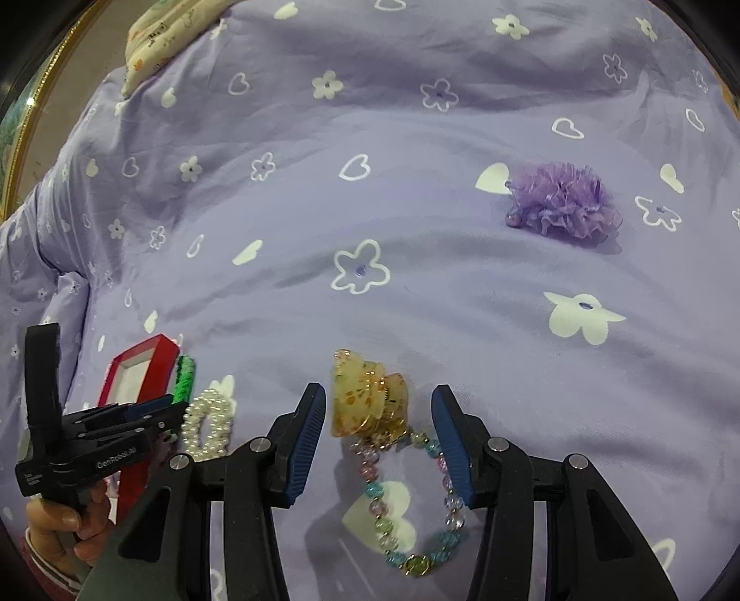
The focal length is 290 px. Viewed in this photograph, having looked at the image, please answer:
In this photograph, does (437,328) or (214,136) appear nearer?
(437,328)

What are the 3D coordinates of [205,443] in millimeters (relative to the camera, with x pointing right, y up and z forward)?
(-122, -90, 162)

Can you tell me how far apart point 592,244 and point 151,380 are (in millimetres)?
385

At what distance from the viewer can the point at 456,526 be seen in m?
0.10

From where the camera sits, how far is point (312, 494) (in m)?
0.13

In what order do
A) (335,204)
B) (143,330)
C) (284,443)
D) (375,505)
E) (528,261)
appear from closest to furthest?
(284,443) < (375,505) < (528,261) < (335,204) < (143,330)

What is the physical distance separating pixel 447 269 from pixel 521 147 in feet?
0.55

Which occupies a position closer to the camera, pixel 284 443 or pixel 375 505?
pixel 284 443

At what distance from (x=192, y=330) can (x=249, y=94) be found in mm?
335

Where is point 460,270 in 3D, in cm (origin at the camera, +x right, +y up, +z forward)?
(5.1, 2.8, 16.4)

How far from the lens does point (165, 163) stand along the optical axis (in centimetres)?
32.1

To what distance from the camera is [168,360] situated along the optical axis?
0.798 feet

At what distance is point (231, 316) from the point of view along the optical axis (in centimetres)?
23.0

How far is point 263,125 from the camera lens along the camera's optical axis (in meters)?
0.31

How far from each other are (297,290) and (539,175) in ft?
0.64

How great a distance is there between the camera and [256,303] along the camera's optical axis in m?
0.22

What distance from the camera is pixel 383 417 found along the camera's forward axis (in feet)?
0.41

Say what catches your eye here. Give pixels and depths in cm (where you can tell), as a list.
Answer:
- pastel bead bracelet [411, 508]
- patterned pillow [162, 36]
- purple ruffled scrunchie [564, 205]: 13.5 cm
